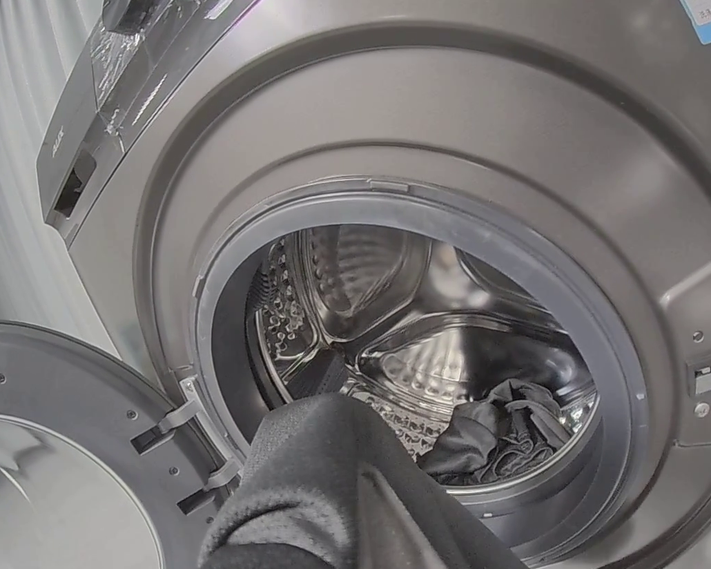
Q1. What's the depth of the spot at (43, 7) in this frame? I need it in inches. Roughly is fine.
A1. 33 inches from the camera.

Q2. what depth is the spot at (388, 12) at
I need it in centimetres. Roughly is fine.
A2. It's about 13 centimetres away.

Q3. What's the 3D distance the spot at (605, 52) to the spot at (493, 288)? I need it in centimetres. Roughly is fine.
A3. Roughly 37 centimetres in a straight line.

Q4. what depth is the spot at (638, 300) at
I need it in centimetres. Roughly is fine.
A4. Estimated at 14 centimetres.

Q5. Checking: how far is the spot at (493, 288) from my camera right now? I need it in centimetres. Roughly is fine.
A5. The spot at (493, 288) sits about 45 centimetres away.

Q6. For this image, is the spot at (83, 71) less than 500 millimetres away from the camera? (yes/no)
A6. Yes.

